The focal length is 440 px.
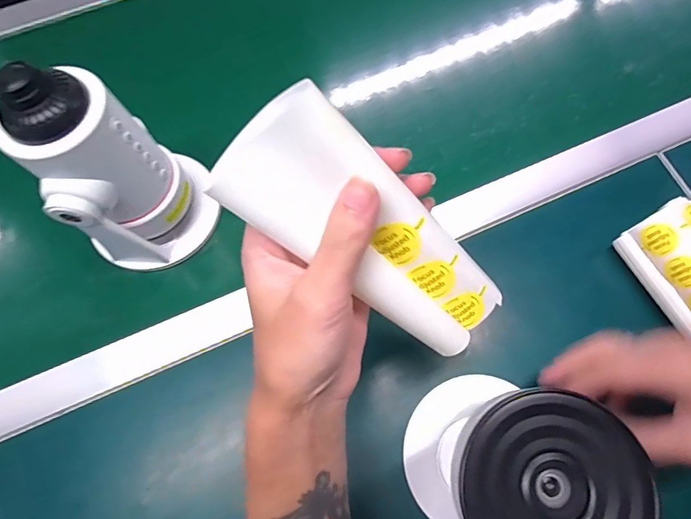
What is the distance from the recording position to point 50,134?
1.023 feet

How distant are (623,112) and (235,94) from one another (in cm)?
82.7

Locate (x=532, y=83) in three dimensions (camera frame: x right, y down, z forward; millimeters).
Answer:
(209, -196, 477)

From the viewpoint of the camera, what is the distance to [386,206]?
0.20 meters

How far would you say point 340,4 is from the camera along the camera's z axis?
1061 mm

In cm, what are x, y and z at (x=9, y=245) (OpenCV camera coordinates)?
(-33.7, -1.4, 48.1)

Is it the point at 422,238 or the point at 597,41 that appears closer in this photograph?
the point at 422,238

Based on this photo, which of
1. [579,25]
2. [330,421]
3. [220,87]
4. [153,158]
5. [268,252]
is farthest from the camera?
[220,87]

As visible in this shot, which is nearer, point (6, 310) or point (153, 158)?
point (153, 158)

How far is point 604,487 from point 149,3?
1.03 m

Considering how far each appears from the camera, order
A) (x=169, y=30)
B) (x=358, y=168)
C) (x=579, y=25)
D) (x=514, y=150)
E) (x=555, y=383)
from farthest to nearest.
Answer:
(x=169, y=30), (x=579, y=25), (x=514, y=150), (x=555, y=383), (x=358, y=168)

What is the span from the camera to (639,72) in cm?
46.3

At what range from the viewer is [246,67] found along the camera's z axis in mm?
1025

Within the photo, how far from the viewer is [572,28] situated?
19.32 inches

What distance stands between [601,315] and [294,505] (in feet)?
0.99

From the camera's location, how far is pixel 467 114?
1.535 ft

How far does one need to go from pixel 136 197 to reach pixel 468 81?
35.9 centimetres

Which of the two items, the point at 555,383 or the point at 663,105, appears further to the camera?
the point at 663,105

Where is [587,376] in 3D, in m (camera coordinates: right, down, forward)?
(0.167, 0.080, 0.288)

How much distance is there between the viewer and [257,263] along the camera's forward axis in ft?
0.70

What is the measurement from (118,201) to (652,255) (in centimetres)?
43.8

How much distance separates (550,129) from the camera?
44.7 centimetres

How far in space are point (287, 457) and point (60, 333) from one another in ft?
1.24
